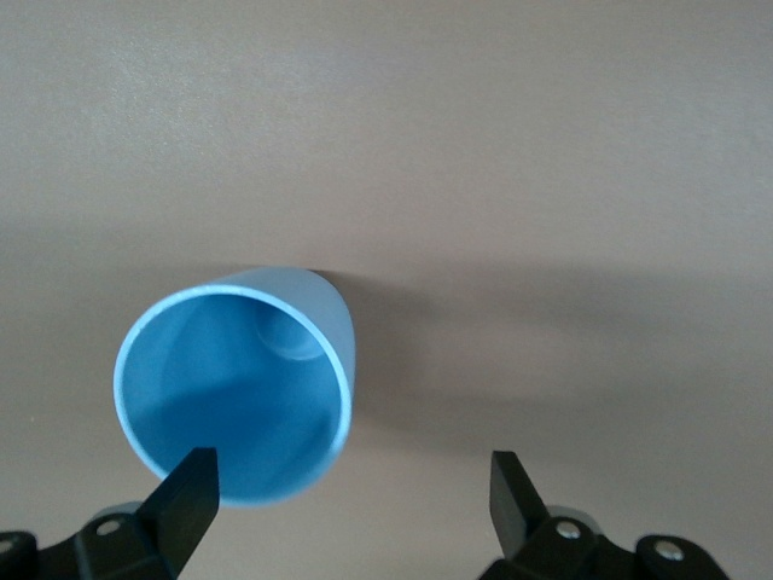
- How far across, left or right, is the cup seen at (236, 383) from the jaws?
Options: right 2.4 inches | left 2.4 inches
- left 2.4 inches
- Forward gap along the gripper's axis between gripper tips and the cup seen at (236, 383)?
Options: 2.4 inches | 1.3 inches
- 2.4 inches
